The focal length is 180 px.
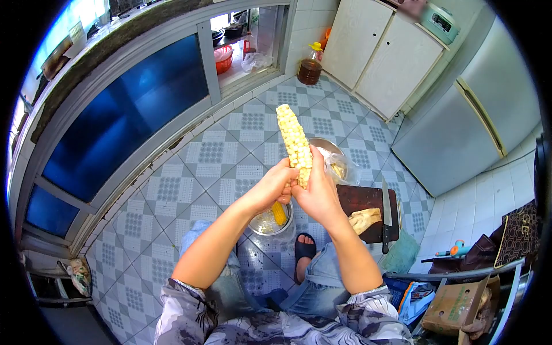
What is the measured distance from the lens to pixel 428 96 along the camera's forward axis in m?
0.884

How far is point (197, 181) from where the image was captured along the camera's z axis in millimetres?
826

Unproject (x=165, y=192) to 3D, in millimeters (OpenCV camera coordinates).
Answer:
(-580, 77, 769)

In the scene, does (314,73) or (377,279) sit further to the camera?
(314,73)

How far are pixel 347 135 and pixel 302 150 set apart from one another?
0.853 m

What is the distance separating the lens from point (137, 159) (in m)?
0.672

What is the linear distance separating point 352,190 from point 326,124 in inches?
20.08

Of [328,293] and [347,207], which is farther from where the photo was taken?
[347,207]

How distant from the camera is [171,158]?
0.854 metres

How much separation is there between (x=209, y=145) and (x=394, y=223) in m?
1.026

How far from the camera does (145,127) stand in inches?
24.06

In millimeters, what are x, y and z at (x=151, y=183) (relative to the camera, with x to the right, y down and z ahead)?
(-686, 30, 775)

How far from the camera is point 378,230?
25.75 inches

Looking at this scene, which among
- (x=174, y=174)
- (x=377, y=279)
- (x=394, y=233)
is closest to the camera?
(x=377, y=279)

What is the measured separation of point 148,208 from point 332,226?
0.900 meters

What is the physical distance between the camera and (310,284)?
380mm

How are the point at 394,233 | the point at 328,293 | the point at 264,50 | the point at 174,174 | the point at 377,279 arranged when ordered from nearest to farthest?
the point at 377,279
the point at 328,293
the point at 394,233
the point at 174,174
the point at 264,50

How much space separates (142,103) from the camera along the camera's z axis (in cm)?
51.6

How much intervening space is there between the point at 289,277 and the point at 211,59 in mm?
1049

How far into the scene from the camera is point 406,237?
829 mm

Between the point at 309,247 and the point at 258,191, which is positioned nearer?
the point at 258,191

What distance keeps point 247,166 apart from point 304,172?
0.620 metres

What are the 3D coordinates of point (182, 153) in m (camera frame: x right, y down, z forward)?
(-0.528, -0.131, 0.867)
